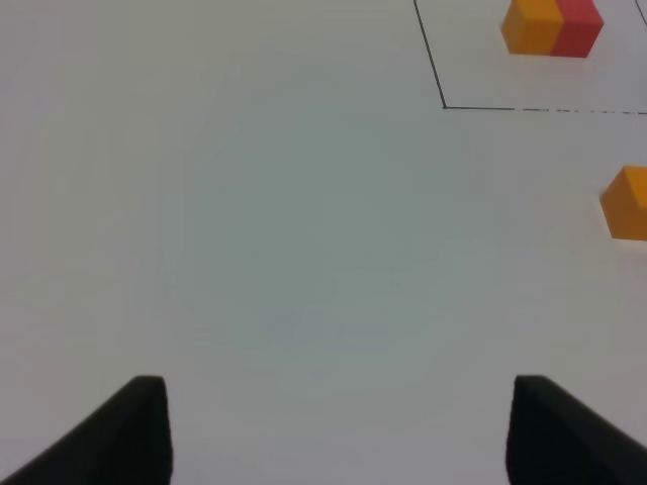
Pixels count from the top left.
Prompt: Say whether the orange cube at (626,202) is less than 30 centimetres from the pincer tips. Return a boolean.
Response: false

